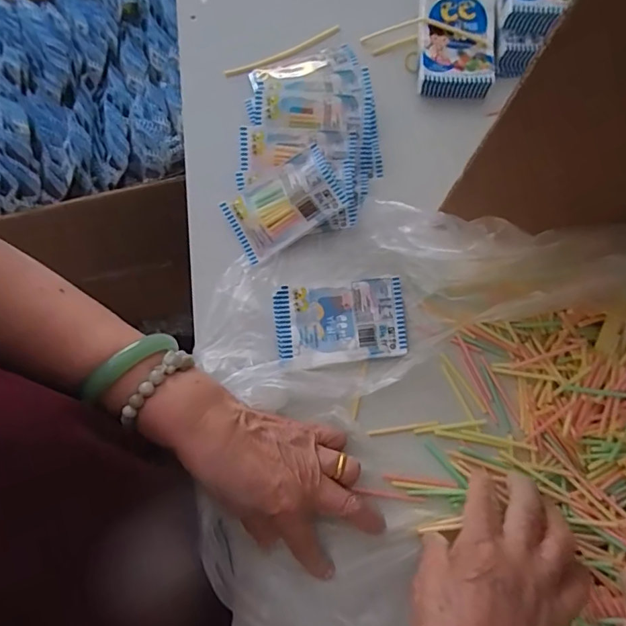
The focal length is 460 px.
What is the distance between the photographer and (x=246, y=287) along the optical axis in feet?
1.366

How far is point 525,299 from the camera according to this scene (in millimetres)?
339

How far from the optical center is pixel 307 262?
0.423 metres

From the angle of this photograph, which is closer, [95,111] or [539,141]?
[539,141]

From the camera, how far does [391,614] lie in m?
0.353

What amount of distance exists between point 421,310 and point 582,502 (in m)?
0.198

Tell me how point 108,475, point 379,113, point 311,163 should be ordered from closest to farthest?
point 108,475
point 311,163
point 379,113

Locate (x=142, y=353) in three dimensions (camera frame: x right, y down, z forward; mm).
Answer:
(-119, 29, 334)

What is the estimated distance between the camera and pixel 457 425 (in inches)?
15.07

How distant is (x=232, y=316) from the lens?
1.348 feet

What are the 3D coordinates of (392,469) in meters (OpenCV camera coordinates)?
(0.066, 0.129, 0.378)

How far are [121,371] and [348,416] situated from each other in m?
0.174

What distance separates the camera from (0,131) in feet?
1.831

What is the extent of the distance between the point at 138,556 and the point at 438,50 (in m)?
0.481

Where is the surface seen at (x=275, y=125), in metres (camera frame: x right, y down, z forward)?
(-0.033, -0.167, 0.419)

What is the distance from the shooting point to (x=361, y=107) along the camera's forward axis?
1.365 feet

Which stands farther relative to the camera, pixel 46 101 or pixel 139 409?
pixel 46 101

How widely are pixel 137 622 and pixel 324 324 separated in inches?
9.55

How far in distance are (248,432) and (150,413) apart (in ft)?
0.226

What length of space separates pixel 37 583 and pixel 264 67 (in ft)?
1.490

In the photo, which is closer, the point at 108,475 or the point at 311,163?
the point at 108,475

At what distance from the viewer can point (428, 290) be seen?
40.3 centimetres

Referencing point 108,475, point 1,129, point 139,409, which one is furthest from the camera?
point 1,129
